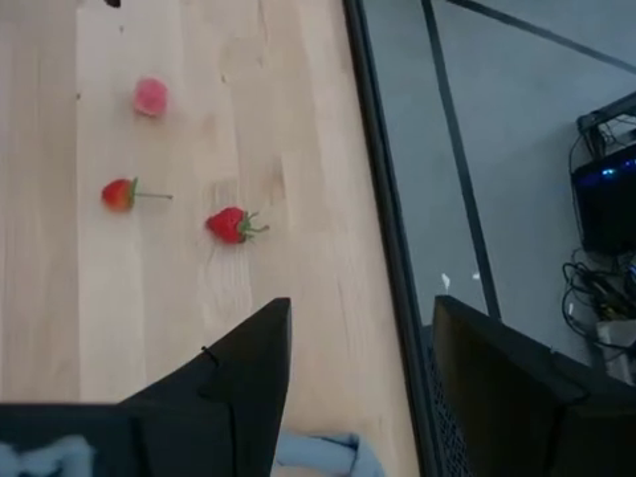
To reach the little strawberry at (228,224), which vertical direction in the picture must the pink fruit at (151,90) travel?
Down.

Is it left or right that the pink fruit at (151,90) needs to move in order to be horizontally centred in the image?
Right.

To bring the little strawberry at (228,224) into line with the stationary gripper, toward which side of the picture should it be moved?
Right.

